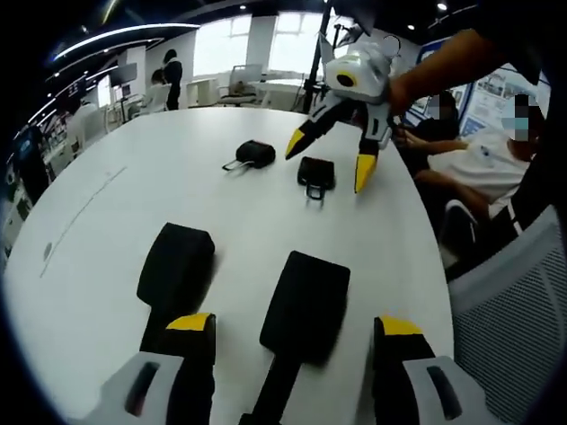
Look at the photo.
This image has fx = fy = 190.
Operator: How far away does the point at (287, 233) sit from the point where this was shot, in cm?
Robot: The camera is 19.2 cm from the point at (287, 233).
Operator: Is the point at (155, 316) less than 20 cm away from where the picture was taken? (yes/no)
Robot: yes
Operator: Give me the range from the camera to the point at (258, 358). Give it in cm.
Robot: It's 10.4 cm away.
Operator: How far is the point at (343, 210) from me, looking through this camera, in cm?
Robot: Close to 22.5 cm.
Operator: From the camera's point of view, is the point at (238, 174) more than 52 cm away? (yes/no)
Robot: no
